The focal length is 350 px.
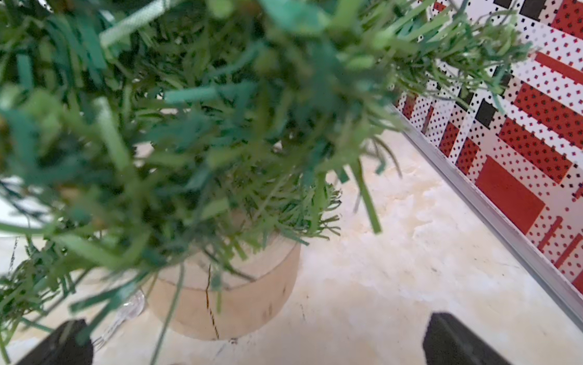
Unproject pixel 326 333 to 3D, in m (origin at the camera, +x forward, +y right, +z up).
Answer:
(0.223, 0.019, -0.083)

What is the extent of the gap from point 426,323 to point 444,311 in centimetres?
1.6

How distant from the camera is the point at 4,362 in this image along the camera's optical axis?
18.6 centimetres

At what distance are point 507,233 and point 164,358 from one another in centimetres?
32.0

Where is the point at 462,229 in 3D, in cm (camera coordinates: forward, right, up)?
(29.8, 13.2, -3.3)

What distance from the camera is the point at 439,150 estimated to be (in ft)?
1.45

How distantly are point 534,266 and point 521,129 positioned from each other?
0.11 metres

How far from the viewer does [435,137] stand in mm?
447

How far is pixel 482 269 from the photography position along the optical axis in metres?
0.27

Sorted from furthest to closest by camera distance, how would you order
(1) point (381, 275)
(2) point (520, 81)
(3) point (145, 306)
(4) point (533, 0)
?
(2) point (520, 81), (4) point (533, 0), (1) point (381, 275), (3) point (145, 306)

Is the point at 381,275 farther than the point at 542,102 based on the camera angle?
No

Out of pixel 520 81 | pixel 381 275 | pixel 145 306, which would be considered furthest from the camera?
pixel 520 81

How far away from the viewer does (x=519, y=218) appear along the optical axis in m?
0.36

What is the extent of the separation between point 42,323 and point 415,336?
0.23 metres

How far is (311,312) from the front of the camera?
0.23m

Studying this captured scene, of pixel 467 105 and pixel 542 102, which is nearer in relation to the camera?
pixel 542 102

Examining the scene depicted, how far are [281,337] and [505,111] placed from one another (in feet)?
0.95

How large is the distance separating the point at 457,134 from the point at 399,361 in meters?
0.27

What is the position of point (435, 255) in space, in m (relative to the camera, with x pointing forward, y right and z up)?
(0.275, 0.103, -0.048)

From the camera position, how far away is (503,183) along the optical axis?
0.37m

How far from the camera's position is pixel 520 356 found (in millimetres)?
230

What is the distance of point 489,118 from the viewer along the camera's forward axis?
0.37 metres

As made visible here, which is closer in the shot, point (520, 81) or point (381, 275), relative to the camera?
point (381, 275)
